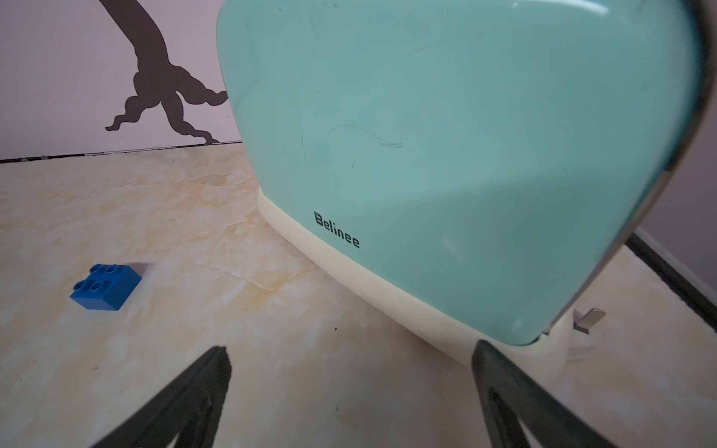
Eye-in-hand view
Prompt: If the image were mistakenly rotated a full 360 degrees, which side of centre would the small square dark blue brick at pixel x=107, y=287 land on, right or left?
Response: left

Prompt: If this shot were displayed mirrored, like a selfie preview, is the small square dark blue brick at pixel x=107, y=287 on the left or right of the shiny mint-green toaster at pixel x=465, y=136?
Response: right

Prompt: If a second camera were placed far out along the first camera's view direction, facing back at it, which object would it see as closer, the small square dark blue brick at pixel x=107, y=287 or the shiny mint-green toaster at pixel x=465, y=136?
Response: the small square dark blue brick

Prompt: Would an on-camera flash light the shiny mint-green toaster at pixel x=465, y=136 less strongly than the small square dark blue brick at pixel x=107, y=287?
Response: no

